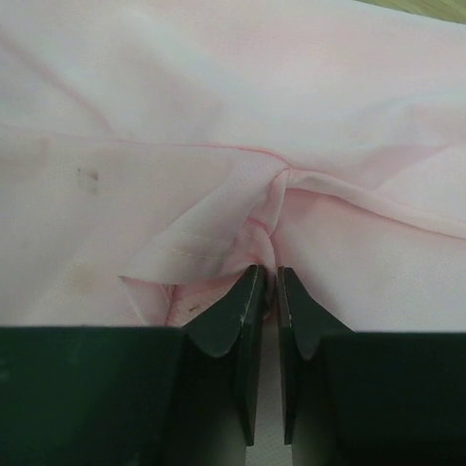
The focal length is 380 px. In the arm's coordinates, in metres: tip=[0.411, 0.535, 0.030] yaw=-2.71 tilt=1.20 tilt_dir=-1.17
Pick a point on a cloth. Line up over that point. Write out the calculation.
Cloth: pixel (158, 146)
Going straight down, the gripper lands at: (268, 278)
Error right in the image ≈ -0.047 m
Error up in the image ≈ 0.055 m
Image right, in the arm's axes = (cos(yaw), sin(yaw)) = (cos(-2.71), sin(-2.71)) = (-0.908, -0.418)
Image up, in the arm's axes = (-sin(yaw), cos(yaw)) = (0.418, -0.908)
Move = error right * image right + error up * image up = -0.047 * (-0.908, -0.418) + 0.055 * (0.418, -0.908) = (0.066, -0.030) m
New position = tip + move = (0.411, 0.535) + (0.066, -0.030) = (0.477, 0.505) m
Length of the move = sqrt(0.066^2 + (-0.030)^2) = 0.072 m
Lined up before moving (within 0.02 m)? 0.072 >= 0.02, so no
